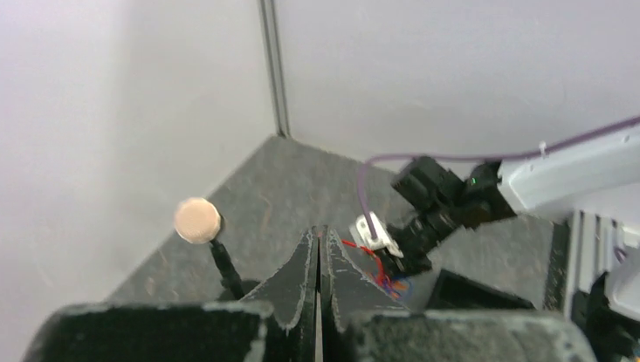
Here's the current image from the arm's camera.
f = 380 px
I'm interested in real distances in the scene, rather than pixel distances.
The direct distance between the point at (55,175) and the point at (248,11) works out to 20 inches.
The point at (623,164) is at a depth of 15 inches.
The scene depth at the point at (55,175) is 22 inches.
Between the point at (590,5) and the point at (389,178), the nearer to the camera turns out to be the point at (590,5).
